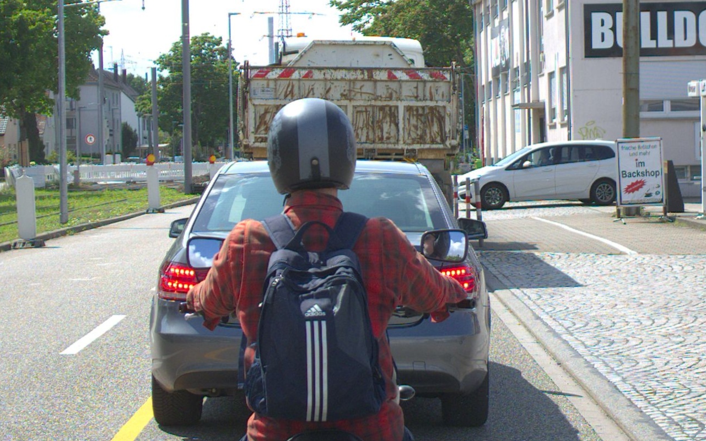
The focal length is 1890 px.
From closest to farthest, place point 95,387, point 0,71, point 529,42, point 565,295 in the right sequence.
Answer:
point 95,387, point 565,295, point 529,42, point 0,71

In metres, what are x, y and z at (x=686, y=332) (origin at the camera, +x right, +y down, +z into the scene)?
(2.67, 0.89, 15.05)

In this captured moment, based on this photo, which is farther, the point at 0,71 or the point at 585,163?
the point at 0,71

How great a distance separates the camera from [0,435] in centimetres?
1017

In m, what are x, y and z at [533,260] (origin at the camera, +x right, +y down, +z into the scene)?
(2.37, 0.52, 24.73)

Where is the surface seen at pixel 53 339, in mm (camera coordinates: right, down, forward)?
(-2427, 953, 15361)

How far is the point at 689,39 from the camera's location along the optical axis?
162ft

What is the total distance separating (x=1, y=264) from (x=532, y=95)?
43.3 metres

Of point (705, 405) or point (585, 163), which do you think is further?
point (585, 163)

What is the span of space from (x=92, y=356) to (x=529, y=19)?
55.2m

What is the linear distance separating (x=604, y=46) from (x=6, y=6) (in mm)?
32248

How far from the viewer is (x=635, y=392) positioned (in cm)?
1178

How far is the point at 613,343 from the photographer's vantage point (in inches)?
571

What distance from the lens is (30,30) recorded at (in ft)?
243

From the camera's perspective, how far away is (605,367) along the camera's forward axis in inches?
516

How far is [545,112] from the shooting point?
63.3 m

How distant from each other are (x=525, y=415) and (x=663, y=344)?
3.67 metres

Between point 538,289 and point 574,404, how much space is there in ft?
27.1

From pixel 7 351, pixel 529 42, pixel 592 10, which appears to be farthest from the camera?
pixel 529 42

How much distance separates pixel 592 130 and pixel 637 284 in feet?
97.0

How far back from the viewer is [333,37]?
28.1 m

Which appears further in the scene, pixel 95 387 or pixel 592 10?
pixel 592 10

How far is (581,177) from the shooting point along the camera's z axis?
4626 cm
